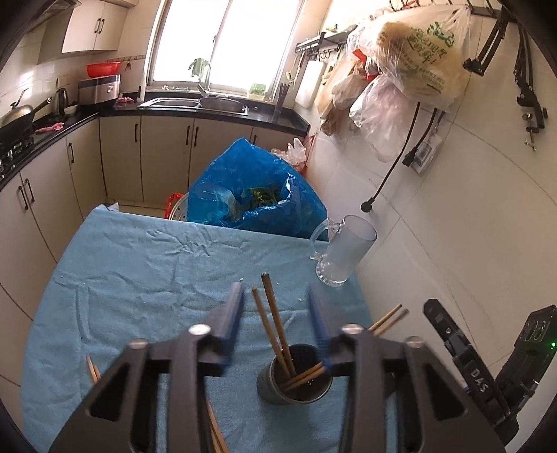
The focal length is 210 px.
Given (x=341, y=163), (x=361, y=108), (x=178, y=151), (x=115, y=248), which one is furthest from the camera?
(x=178, y=151)

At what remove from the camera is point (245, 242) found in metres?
0.49

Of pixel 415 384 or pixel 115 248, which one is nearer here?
pixel 415 384

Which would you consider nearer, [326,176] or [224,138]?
[326,176]

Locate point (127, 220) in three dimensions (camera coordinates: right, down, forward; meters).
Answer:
(-0.361, -0.031, 0.426)

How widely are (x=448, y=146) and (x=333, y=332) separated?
532 mm

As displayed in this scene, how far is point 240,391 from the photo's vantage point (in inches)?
10.06

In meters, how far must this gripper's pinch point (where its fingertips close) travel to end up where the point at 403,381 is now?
0.09

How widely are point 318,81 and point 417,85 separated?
40.27 inches

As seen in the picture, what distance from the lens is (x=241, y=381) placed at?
26.9 cm

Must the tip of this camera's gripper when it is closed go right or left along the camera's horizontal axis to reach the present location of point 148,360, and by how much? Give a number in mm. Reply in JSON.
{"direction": "left", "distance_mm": 49}

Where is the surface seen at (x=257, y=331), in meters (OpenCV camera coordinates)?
(-0.034, 0.171, 0.343)

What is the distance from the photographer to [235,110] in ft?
4.14

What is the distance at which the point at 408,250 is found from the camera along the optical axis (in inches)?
18.84

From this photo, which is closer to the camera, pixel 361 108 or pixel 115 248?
pixel 115 248

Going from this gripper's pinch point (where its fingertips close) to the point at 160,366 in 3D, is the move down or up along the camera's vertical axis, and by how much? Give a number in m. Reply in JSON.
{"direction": "down", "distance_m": 0.018}

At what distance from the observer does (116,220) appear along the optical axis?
415mm

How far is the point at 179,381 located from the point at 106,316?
349mm

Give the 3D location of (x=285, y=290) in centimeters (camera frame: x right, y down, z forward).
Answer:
(1.8, 11.8, 42.8)

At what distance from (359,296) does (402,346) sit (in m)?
0.44

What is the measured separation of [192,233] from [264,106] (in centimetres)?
153.2

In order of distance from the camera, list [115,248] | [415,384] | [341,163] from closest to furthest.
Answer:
[415,384] < [115,248] < [341,163]

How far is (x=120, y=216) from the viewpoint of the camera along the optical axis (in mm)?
427

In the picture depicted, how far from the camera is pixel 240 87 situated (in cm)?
151.5

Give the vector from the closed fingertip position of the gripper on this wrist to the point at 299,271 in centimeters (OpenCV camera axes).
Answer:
(5.1, 5.2, 34.8)

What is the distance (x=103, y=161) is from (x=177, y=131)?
0.65 m

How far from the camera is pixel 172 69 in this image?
1289 millimetres
